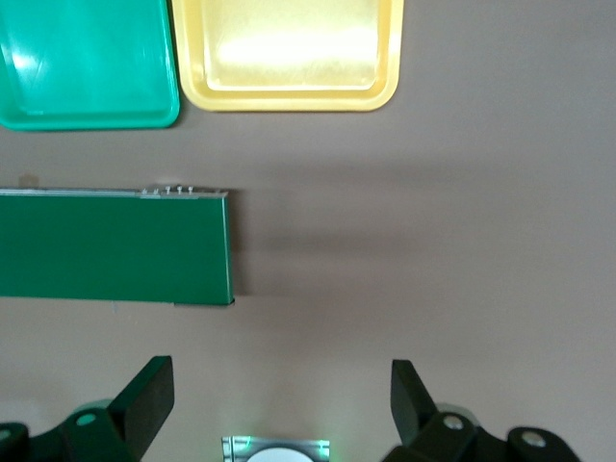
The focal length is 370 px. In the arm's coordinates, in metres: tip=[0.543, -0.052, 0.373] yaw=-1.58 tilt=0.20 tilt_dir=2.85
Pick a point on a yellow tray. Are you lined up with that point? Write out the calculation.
Yellow tray: at (253, 55)
Spot straight below the gripper: (314, 194)
Error right in the image ≈ -0.077 m
Error up in the image ≈ 0.179 m
Image right, in the arm's axes = (cos(yaw), sin(yaw)) = (cos(-1.58), sin(-1.58)) = (-0.009, -1.000)
Image up, in the arm's axes = (-sin(yaw), cos(yaw)) = (1.000, -0.009)
Move = error right × image right + error up × image up = -0.077 × (-0.009, -1.000) + 0.179 × (1.000, -0.009) = (0.180, 0.075) m
New position = tip + move = (0.543, -0.052) + (0.180, 0.075) = (0.723, 0.023) m
Length of the move = √(0.180² + 0.075²) = 0.195 m
Lined up (within 0.02 m)? 0.195 ≥ 0.02, so no
